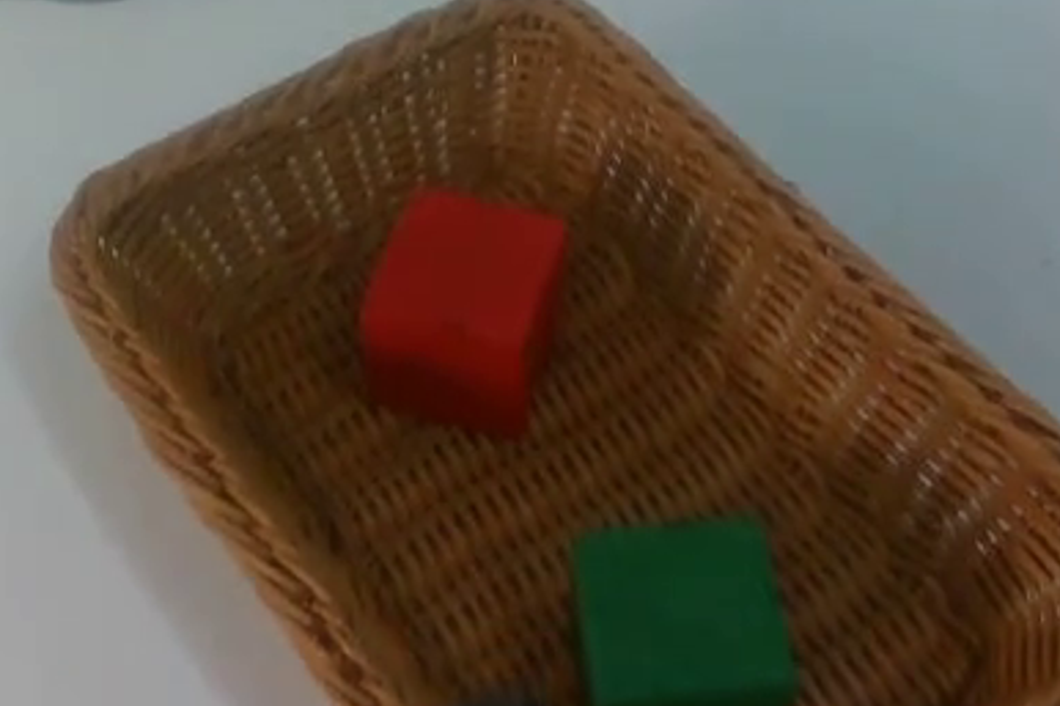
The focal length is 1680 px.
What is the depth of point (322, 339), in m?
0.532
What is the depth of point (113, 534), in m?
0.509
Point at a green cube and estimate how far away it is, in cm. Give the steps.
Location: (690, 668)
Opposite edges: (584, 656), (786, 637)
Size in the image = √((786 − 584)² + (656 − 637)²) = 203 px
Physical size ≈ 4.9 cm
Depth = focal length × physical size / size in the image = 1680 × 4.9 / 203 = 40.6 cm
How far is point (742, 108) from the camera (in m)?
0.601
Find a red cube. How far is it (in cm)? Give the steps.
Location: (465, 284)
Opposite edges: (432, 421), (485, 202)
Size in the image = √((485 − 432)² + (421 − 202)²) = 225 px
Physical size ≈ 6.8 cm
Depth = focal length × physical size / size in the image = 1680 × 6.8 / 225 = 50.8 cm
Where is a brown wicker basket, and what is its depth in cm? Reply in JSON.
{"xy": [984, 594], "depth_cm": 45.9}
